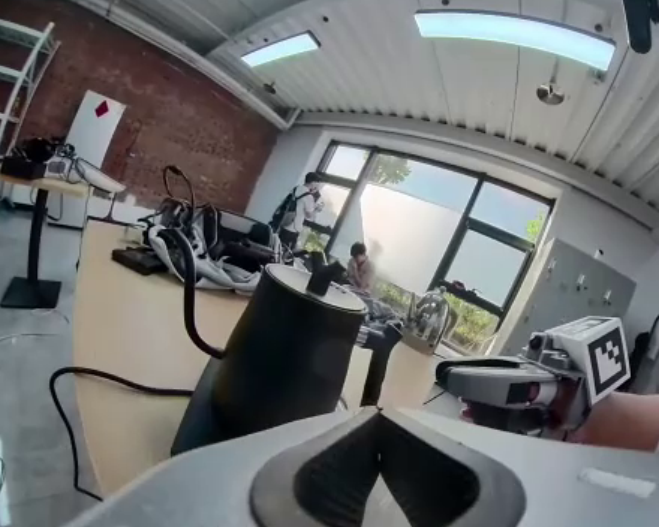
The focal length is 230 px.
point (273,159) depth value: 4.14 m
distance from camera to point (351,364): 0.44 m
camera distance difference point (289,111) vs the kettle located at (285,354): 3.74 m
